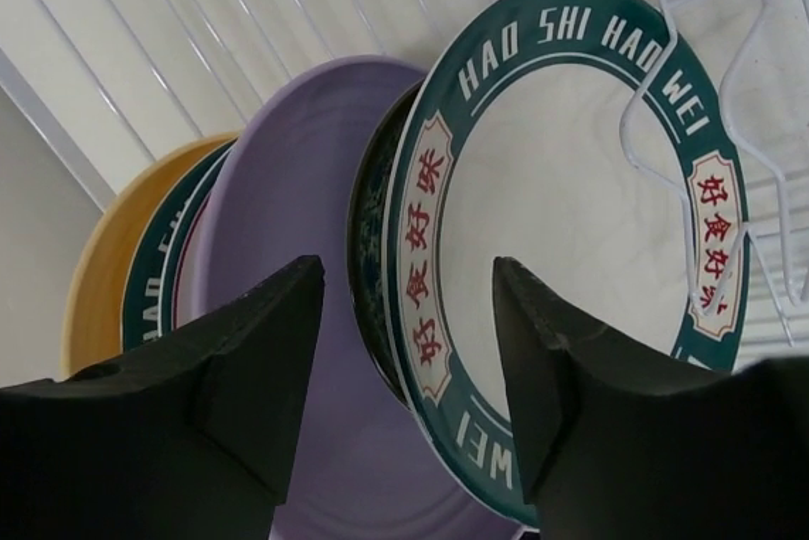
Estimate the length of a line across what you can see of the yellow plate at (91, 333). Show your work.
Actual size ≈ 9.9 cm
Edges: (64, 371), (185, 146)
Size in pixels = √((185 − 64)² + (371 − 146)²) = 255 px
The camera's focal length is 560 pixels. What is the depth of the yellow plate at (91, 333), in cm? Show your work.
Distance from the camera = focal length × actual size / size in pixels = 560 × 9.9 / 255 = 21.7 cm
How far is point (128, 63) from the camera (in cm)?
37.4
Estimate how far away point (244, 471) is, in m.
0.084
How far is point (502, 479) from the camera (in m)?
0.160
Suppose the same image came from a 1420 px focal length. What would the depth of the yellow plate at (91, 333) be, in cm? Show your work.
Distance from the camera = focal length × actual size / size in pixels = 1420 × 9.9 / 255 = 55.1 cm
